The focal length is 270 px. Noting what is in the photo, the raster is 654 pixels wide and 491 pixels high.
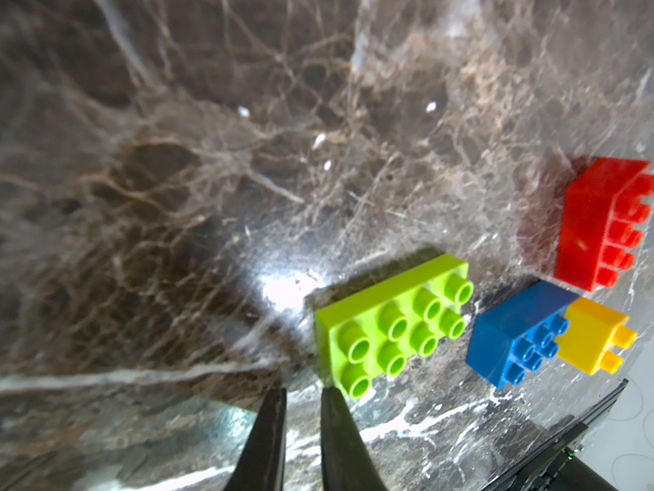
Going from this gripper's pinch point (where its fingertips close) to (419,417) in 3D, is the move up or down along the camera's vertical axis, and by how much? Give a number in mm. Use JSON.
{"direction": "down", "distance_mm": 42}

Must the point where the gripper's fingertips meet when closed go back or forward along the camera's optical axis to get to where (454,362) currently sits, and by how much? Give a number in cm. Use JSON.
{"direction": "forward", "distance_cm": 6.6}

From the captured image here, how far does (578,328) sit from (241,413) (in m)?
0.18

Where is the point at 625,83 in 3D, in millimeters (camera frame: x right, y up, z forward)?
(145, 74, 148)

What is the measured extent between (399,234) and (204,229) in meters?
0.07

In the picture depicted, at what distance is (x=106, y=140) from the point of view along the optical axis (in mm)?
48

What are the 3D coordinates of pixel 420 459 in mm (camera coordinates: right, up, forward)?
(60, -132, 187)

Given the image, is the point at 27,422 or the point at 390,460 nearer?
the point at 27,422

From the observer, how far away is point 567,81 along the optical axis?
0.400 feet

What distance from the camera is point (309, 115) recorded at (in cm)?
6.8

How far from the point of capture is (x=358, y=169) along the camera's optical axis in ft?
0.27

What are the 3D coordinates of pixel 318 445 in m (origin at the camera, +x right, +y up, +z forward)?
(-0.004, -0.082, 0.120)

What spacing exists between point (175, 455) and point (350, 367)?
0.199 feet

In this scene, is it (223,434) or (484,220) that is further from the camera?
(484,220)

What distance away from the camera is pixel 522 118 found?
0.375 feet

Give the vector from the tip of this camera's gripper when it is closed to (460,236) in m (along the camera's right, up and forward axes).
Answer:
(0.064, 0.054, 0.026)

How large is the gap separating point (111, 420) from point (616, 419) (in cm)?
90.2

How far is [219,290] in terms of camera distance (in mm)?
70

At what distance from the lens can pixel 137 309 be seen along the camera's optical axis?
0.06 meters

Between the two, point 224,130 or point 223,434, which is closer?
point 224,130

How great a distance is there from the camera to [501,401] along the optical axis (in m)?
0.23

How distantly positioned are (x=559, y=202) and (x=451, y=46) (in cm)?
11.8

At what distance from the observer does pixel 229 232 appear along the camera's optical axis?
0.219 ft

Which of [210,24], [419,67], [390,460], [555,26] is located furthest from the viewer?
[390,460]

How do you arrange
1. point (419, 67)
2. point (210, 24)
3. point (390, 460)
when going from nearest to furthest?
point (210, 24)
point (419, 67)
point (390, 460)

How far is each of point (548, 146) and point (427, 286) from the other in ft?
0.29

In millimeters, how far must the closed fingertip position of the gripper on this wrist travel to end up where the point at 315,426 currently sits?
28
